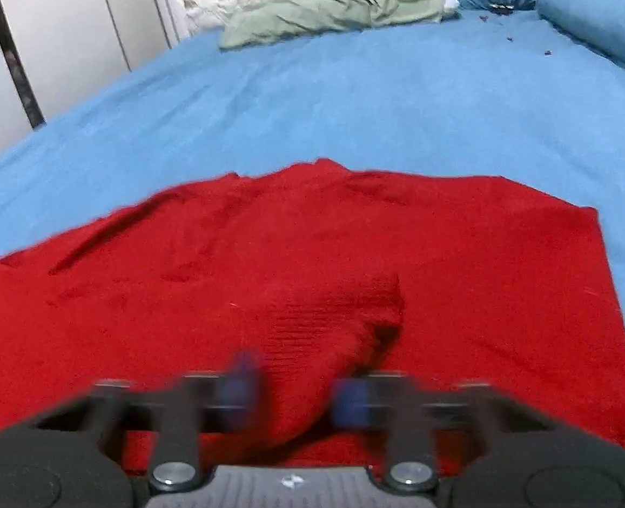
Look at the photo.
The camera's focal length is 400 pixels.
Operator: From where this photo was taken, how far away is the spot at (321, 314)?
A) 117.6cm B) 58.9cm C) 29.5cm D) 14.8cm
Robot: D) 14.8cm
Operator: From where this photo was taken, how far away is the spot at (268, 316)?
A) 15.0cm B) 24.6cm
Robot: A) 15.0cm
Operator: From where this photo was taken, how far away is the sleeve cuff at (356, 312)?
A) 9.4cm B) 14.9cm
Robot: B) 14.9cm
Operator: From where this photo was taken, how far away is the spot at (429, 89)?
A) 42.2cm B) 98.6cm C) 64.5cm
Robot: A) 42.2cm
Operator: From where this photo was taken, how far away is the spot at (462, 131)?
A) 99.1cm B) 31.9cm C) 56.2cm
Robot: B) 31.9cm
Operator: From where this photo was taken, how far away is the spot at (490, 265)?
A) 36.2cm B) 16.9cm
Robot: B) 16.9cm
